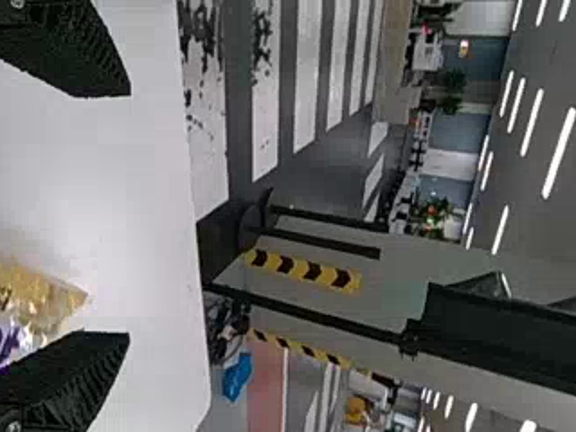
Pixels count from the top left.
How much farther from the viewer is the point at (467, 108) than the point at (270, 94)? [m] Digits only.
10.50
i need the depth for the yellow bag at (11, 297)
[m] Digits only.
0.32
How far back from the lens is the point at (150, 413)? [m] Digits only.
0.63
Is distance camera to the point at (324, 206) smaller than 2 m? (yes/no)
no
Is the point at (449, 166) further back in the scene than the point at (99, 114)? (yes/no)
yes
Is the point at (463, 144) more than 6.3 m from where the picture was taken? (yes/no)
yes
